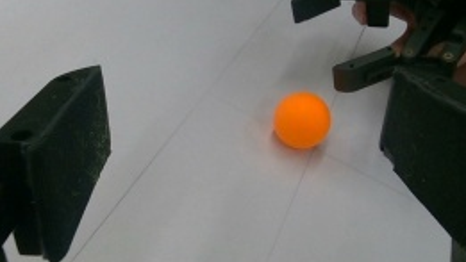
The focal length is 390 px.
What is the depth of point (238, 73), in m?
0.327
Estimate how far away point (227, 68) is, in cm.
32.9
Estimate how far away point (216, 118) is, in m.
0.288
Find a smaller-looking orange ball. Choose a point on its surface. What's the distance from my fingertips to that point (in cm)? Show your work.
Where the fingertips would meet: at (238, 108), depth ≈ 10.8 cm
Smaller-looking orange ball: at (300, 114), depth ≈ 26.1 cm
Ahead = object depth - fingertip depth = 26.1 - 10.8 = 15.3 cm
Right of the fingertips ≈ 4.9 cm
Down from the fingertips ≈ -0.2 cm
Distance = sqrt(ahead^2 + right^2 + down^2) = sqrt(15.3^2 + 4.9^2 + (-0.2)^2) = 16.1 cm
